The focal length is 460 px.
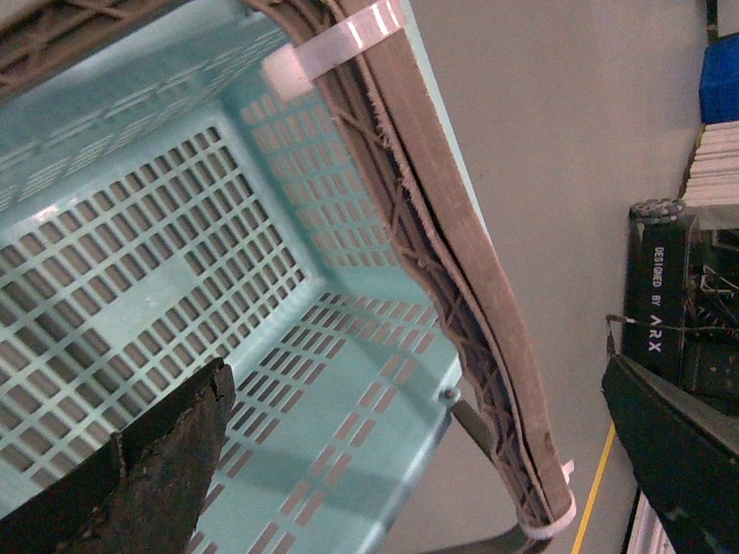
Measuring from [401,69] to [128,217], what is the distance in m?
0.32

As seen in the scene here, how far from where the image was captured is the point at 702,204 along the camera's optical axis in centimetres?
189.9

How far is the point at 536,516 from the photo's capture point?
0.20m

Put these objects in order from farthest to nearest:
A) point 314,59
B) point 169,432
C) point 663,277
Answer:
point 663,277
point 314,59
point 169,432

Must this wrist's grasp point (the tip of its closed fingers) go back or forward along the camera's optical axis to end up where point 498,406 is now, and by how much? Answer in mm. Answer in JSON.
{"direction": "forward", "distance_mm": 63}

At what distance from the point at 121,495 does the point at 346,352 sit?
1.118 feet

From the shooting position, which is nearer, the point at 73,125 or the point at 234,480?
the point at 73,125

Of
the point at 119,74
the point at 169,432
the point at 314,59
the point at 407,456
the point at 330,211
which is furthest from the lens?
the point at 330,211

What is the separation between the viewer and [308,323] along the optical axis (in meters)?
0.45

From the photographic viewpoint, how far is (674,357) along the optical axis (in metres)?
1.31

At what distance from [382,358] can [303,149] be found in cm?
19.1

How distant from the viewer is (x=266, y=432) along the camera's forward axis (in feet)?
1.19

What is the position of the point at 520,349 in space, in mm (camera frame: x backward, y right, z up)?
(-154, 51, -22)

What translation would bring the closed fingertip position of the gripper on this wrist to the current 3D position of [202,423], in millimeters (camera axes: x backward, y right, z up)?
(16, -40, -5)

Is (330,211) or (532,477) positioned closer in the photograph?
(532,477)

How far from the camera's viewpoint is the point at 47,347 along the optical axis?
324 mm

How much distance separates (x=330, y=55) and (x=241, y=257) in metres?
0.34

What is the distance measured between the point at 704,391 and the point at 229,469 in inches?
54.65

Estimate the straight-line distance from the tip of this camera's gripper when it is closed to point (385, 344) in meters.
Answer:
0.29

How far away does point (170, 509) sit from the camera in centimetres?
7.7

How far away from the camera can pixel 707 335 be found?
1.36m

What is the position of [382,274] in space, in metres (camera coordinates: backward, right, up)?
(-0.444, 0.013, 0.009)

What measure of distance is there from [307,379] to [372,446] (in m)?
0.10

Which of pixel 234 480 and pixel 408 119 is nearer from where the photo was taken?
pixel 408 119

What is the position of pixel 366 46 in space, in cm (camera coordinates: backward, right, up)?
(-10.6, -0.1, 5.5)

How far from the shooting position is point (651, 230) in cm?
141.0

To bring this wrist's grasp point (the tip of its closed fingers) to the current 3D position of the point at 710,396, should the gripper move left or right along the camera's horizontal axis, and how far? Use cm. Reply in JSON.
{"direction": "right", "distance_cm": 92.7}
